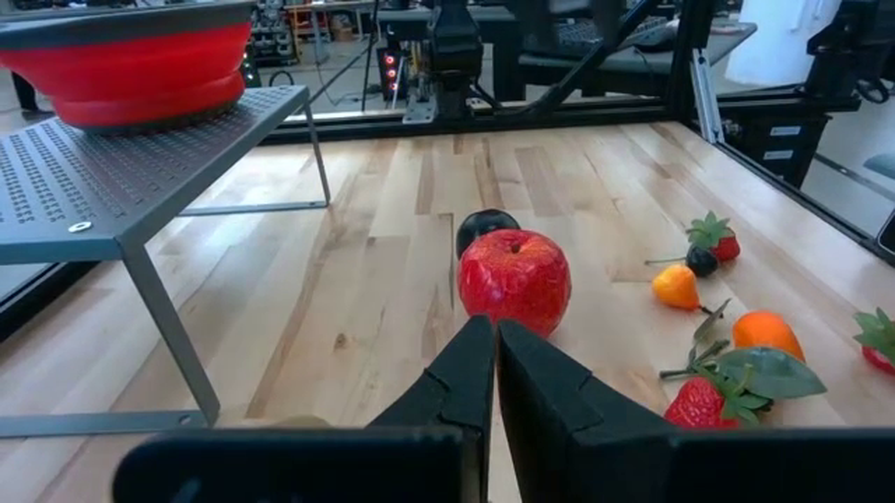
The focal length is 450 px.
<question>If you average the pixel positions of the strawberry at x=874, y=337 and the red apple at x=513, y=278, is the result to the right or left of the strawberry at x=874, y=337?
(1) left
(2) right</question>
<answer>1</answer>
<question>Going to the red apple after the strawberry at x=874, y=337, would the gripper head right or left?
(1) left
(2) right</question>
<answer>1</answer>
